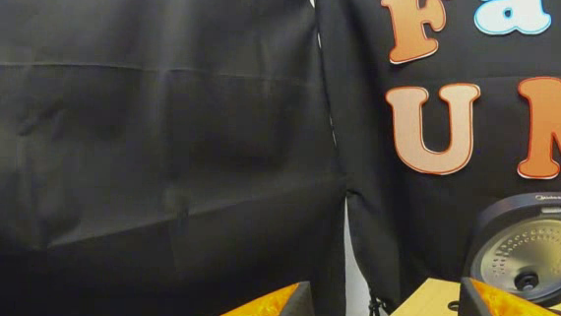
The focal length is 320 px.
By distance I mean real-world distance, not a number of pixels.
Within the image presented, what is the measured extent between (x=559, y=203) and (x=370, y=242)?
913 mm

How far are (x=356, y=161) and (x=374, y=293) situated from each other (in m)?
0.651

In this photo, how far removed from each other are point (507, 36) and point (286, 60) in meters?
0.716

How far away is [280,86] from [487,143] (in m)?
0.678

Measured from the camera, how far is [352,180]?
3.697ft

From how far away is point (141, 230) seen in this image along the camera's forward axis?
2.214 ft

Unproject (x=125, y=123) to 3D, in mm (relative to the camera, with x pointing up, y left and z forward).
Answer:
(85, 373, 678)

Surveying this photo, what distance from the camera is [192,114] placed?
80.0 cm

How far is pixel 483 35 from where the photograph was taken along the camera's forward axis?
2.313 ft

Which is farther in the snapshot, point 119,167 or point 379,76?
point 379,76

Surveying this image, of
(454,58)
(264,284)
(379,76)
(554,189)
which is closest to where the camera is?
(554,189)

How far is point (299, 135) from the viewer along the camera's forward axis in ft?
3.446

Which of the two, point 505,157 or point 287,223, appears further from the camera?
point 287,223

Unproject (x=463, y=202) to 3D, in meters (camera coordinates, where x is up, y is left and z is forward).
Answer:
(-0.159, -0.540, 0.822)

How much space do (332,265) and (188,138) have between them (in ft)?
2.452

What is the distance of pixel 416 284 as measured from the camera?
106.4cm

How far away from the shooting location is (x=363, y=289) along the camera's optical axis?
3.909ft

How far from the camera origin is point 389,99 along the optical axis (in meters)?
0.980

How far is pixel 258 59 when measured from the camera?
96.0 cm

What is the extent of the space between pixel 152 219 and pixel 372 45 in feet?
3.007

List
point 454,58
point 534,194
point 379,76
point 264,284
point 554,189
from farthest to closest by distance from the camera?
point 379,76 → point 264,284 → point 454,58 → point 554,189 → point 534,194

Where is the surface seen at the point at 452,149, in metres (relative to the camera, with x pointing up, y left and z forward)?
(0.029, -0.501, 0.825)

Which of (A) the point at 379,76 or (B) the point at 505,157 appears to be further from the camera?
(A) the point at 379,76
